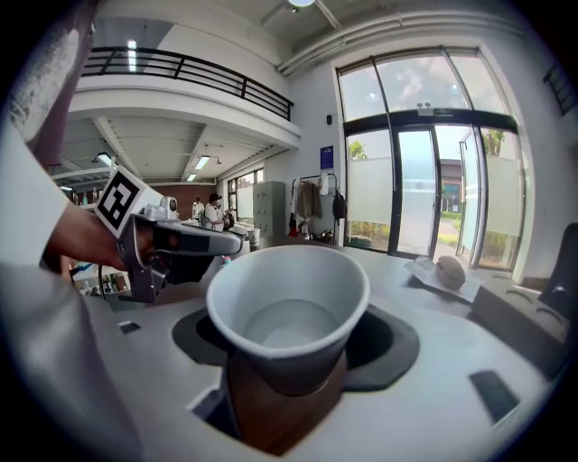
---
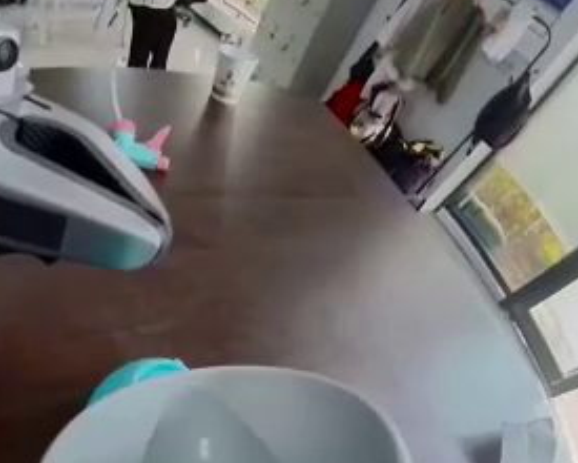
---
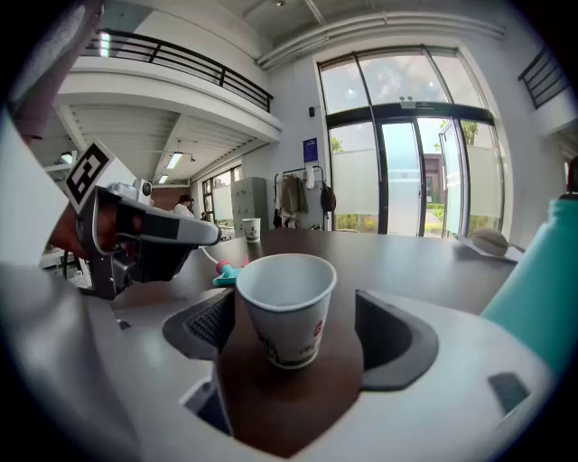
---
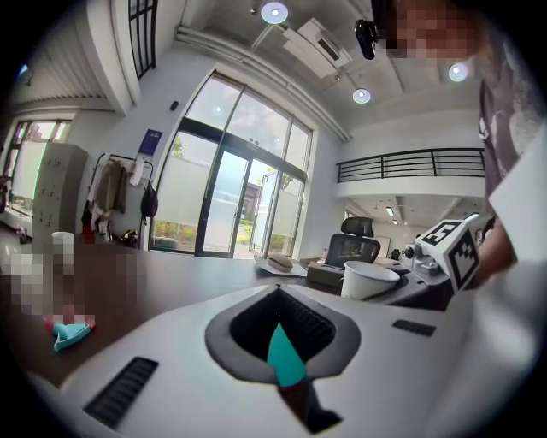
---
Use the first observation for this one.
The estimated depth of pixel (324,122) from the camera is 240 centimetres.
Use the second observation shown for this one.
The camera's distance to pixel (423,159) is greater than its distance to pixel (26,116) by 205 centimetres.
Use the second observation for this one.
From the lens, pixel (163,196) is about 37 centimetres away.
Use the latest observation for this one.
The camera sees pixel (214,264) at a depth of 53 centimetres.
